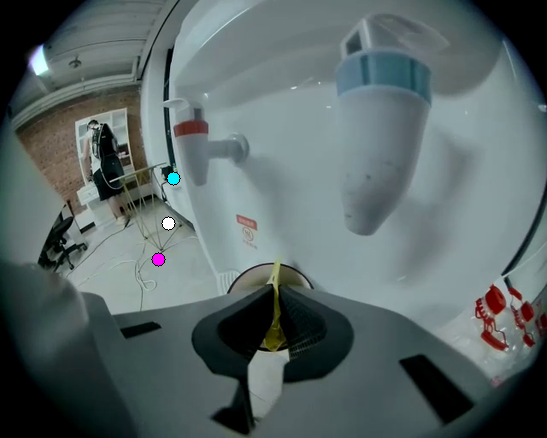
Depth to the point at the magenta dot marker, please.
About 0.94m.

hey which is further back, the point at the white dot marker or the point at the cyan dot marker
The point at the cyan dot marker.

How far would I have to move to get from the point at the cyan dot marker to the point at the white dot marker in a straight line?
About 0.84m.

